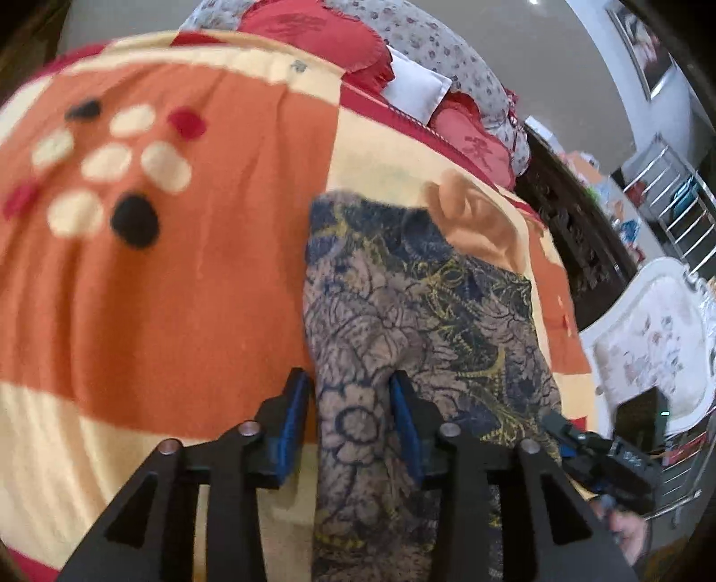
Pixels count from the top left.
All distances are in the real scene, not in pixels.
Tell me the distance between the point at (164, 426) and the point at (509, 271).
11.0 inches.

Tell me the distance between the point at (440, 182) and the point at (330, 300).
7.1 inches.

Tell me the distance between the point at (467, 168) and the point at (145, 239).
14.1 inches.

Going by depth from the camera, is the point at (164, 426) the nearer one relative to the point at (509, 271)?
Yes.

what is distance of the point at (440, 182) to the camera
8.8 inches.

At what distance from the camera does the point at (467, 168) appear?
12.0 inches.

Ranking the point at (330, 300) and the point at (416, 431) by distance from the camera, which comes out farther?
The point at (330, 300).

